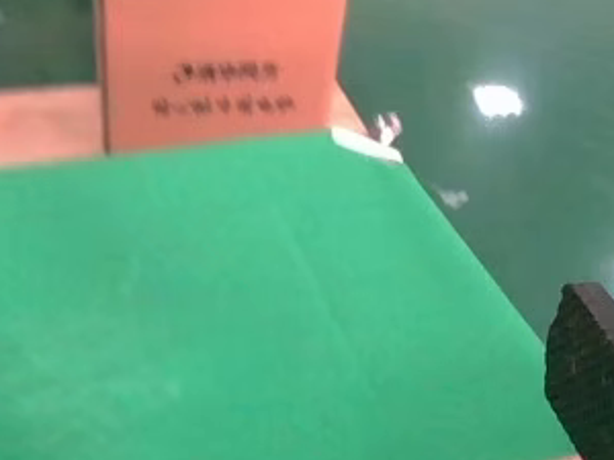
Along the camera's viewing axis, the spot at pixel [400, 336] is 28.6 inches out.
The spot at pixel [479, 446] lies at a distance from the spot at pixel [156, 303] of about 10.8 inches.
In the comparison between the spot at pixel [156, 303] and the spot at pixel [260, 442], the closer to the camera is the spot at pixel [260, 442].
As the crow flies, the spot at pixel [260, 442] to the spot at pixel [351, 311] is 6.3 inches.
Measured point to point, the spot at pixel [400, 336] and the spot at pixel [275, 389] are 4.7 inches apart.
